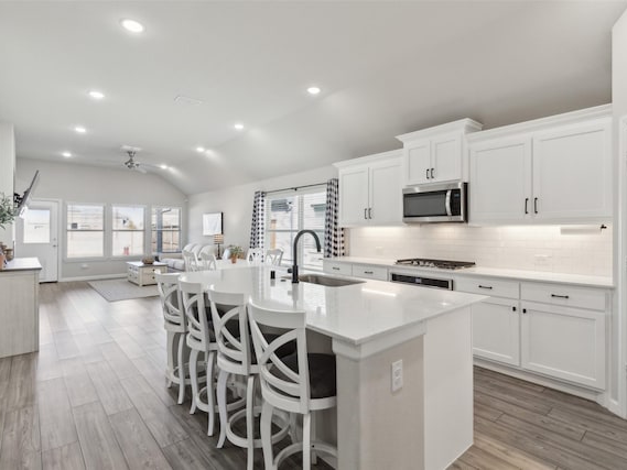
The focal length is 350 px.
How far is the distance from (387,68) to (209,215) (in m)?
6.95

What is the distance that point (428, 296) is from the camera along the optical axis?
85.7 inches

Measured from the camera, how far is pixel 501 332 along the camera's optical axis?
3219 mm

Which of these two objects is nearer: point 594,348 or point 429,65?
point 594,348

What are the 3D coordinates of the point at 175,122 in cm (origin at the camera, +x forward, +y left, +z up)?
(551, 218, 178)

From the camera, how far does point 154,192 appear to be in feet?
33.4

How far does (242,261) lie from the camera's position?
5.65 m

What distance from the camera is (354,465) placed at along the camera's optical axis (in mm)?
1471

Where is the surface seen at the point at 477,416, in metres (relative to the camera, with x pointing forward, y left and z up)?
(2.50, -1.18, -1.31)

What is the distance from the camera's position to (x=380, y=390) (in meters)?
1.55

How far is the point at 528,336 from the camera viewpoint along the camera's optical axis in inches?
120

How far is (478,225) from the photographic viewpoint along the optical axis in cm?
367

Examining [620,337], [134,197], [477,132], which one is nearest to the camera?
[620,337]

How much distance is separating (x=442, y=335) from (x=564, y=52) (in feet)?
8.63

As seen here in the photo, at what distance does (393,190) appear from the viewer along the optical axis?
4.54 meters

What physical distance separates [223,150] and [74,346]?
14.4 ft

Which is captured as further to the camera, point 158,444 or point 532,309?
point 532,309

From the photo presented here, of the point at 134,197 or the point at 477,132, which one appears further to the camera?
the point at 134,197

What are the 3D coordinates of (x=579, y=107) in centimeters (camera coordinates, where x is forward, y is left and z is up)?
(330, -253, 122)

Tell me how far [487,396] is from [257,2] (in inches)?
140

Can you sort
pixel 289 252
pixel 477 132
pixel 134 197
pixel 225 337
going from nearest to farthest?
pixel 225 337
pixel 477 132
pixel 289 252
pixel 134 197

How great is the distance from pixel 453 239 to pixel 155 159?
6.96 metres

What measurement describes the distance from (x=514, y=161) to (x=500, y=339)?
1702 millimetres
